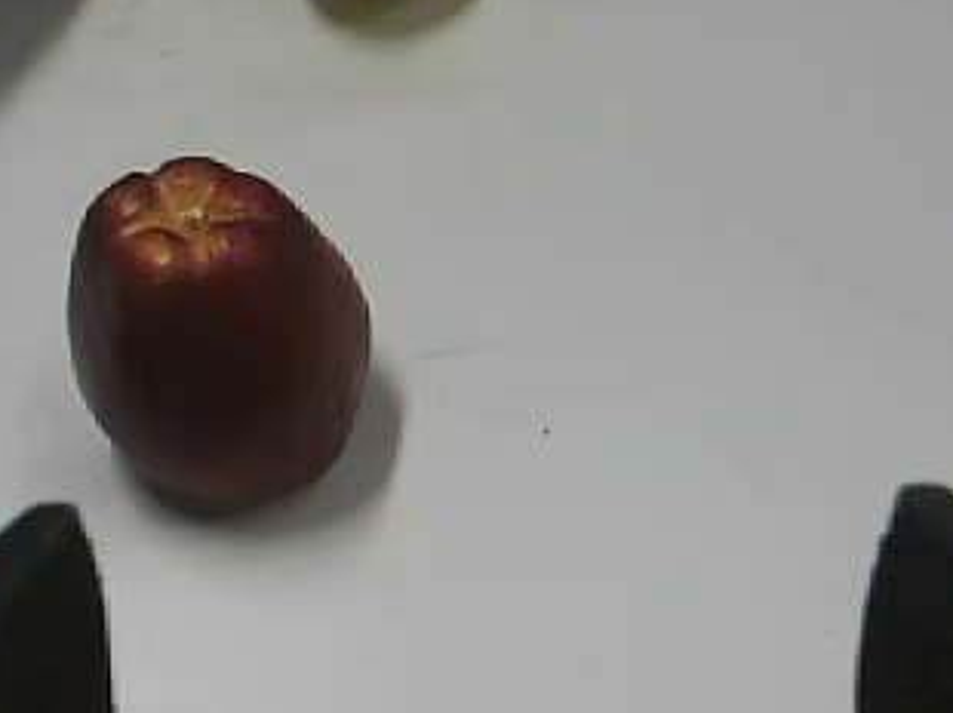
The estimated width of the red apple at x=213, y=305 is 0.084 meters.
